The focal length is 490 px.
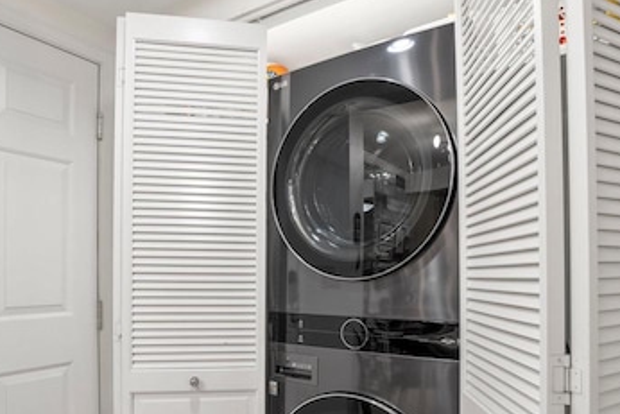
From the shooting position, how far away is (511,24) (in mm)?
1015

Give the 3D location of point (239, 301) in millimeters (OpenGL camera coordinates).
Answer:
(-237, -316, -1571)

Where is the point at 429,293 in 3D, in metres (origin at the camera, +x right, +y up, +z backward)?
(0.31, -0.23, -1.30)

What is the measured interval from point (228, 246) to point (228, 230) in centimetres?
5

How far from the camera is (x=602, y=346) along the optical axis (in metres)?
0.82

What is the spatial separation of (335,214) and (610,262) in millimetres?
789

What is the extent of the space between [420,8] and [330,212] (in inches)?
33.7

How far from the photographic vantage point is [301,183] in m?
1.60

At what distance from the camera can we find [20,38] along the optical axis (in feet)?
5.97

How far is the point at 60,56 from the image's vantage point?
194 centimetres

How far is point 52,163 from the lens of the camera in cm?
186

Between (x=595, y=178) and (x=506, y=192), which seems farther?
(x=506, y=192)

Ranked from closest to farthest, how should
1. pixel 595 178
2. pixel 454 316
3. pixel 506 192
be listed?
pixel 595 178 → pixel 506 192 → pixel 454 316

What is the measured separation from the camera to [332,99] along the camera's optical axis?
1.54 m

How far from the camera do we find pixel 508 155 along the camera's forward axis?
986 mm

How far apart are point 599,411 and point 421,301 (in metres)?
0.54

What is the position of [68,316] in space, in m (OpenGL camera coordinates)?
(-0.96, -0.43, -1.85)

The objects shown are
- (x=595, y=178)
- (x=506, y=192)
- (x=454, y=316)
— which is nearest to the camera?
(x=595, y=178)

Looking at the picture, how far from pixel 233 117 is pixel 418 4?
2.56 feet

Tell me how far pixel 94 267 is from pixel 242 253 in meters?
0.77

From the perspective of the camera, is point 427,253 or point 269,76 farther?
point 269,76

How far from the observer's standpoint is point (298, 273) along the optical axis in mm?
1554

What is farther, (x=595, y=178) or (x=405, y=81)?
(x=405, y=81)
